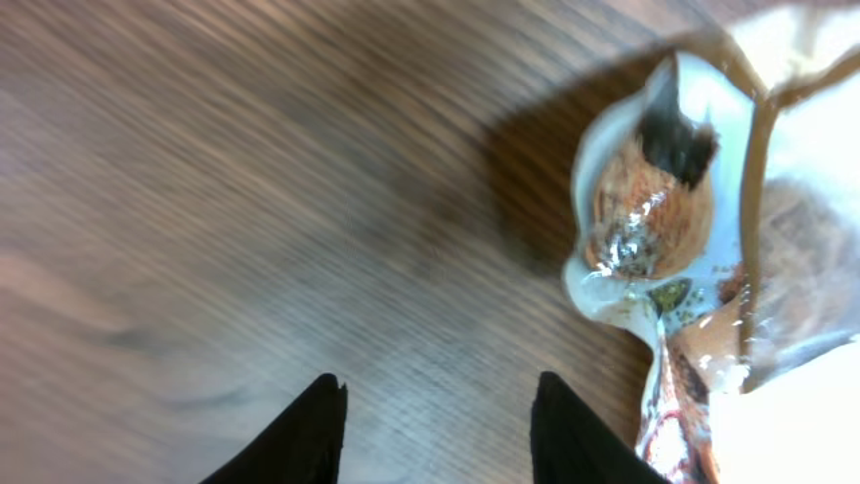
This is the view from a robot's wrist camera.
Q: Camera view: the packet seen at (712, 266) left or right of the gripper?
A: Confirmed: right.
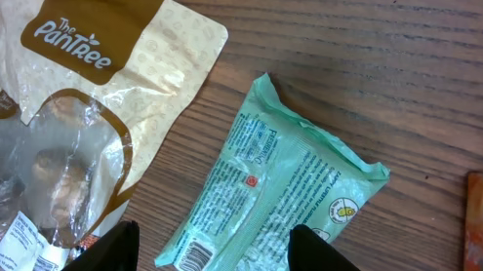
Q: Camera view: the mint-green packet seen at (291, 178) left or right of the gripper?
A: Confirmed: right.
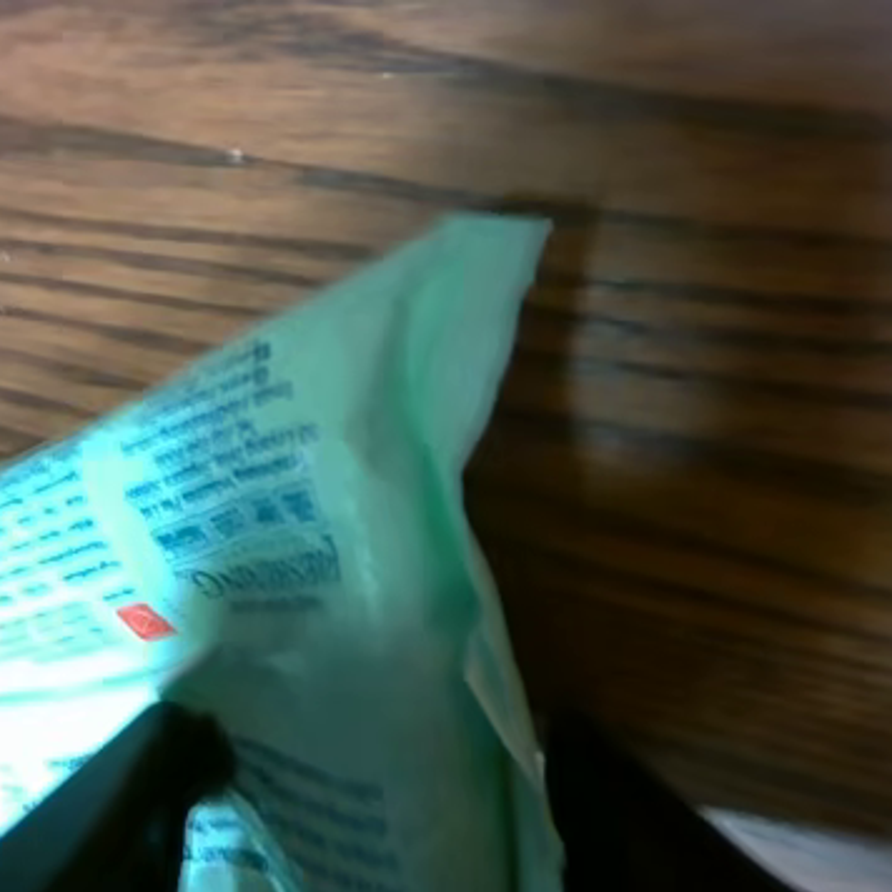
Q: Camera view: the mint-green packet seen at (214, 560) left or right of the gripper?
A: Confirmed: left.
